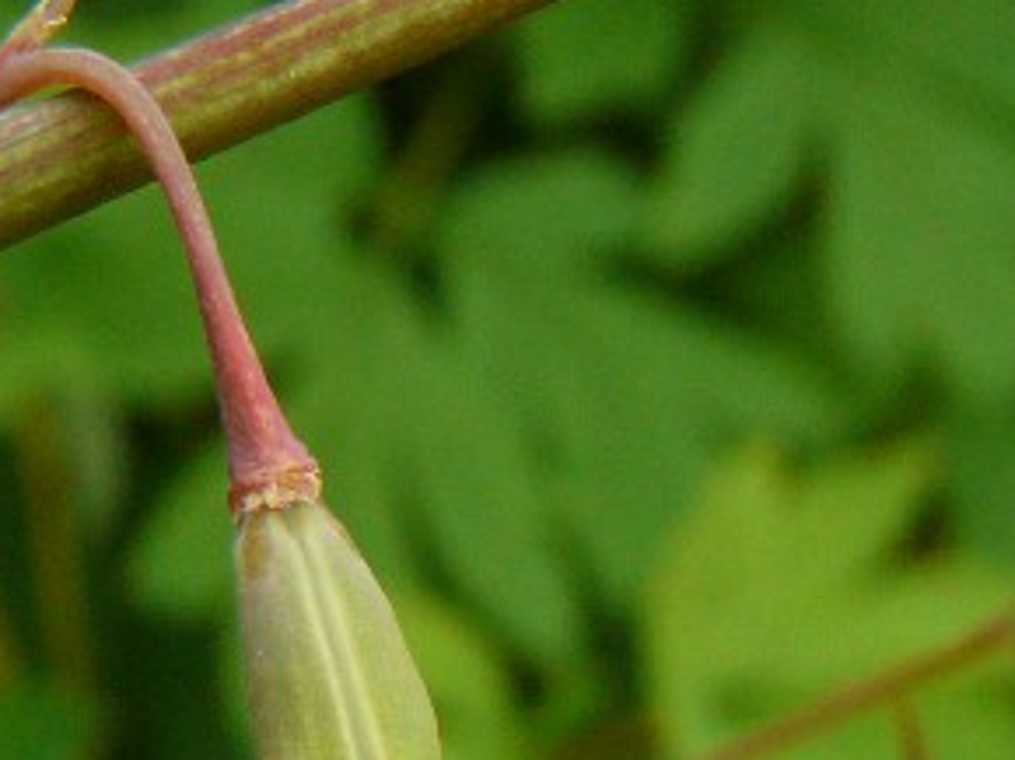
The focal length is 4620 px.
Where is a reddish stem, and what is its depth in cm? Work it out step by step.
Position in the image: (204, 260)
Edges: (57, 47), (306, 495)
Span in the image = √((306 − 57)² + (495 − 47)²) = 513 px
Real span ≈ 1.4 cm
Distance = focal length × real span ÷ span in the image = 4620 × 1.4 ÷ 513 = 12.6 cm
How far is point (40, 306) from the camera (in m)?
0.234
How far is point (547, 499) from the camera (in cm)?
25.0
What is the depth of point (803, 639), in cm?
24.6
